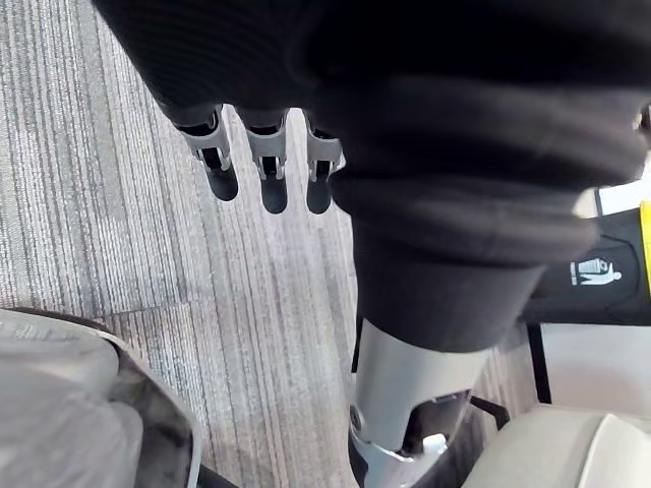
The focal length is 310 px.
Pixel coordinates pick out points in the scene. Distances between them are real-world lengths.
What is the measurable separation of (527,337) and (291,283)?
1.126 meters

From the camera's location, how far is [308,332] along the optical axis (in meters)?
0.514

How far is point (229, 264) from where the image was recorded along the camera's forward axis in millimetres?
441

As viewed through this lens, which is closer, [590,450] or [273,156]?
[273,156]

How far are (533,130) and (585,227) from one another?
0.089 feet

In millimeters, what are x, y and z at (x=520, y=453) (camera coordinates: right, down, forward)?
(307, 324, 500)

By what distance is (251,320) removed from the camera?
453mm

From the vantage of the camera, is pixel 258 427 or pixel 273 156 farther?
pixel 258 427

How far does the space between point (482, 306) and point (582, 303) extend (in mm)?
1184

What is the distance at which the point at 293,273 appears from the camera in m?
0.506

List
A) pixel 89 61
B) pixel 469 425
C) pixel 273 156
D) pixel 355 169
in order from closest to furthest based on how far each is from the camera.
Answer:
pixel 355 169, pixel 273 156, pixel 89 61, pixel 469 425

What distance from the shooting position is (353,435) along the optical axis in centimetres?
9.4

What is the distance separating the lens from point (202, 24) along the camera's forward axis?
60 mm

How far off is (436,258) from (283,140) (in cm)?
11.5

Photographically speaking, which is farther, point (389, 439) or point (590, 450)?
point (590, 450)

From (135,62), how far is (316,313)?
0.476 m

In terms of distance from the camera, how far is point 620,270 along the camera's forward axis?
2.844 ft

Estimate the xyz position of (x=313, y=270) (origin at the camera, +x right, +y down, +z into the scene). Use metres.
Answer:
(-0.033, 0.027, 0.533)

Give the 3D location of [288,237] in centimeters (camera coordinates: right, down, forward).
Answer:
(-7.3, -3.0, 50.7)

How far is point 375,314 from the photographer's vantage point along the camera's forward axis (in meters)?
0.072

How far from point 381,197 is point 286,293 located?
1.468ft

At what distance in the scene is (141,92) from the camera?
39.0 centimetres

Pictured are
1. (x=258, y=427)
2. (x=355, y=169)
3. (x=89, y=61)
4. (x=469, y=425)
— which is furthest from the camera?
(x=469, y=425)
